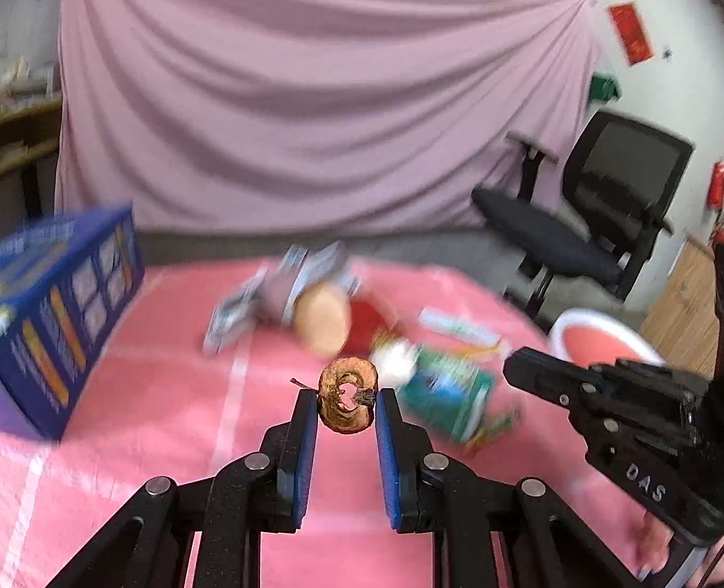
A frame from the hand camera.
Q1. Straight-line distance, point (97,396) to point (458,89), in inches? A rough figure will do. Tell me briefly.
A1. The actual distance between point (97,396) and point (458,89) is close to 45 in.

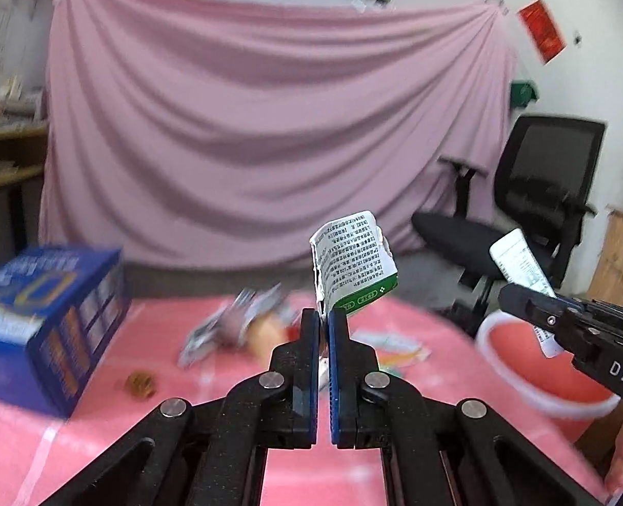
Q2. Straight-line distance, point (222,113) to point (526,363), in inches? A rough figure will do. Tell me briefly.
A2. The actual distance between point (222,113) and point (526,363) is close to 42 in.

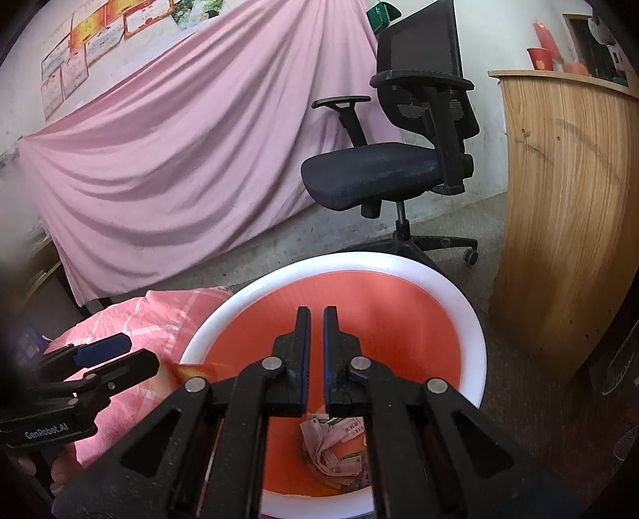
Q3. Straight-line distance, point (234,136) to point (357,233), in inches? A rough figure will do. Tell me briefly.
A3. The actual distance between point (234,136) and point (357,233) is close to 29 in.

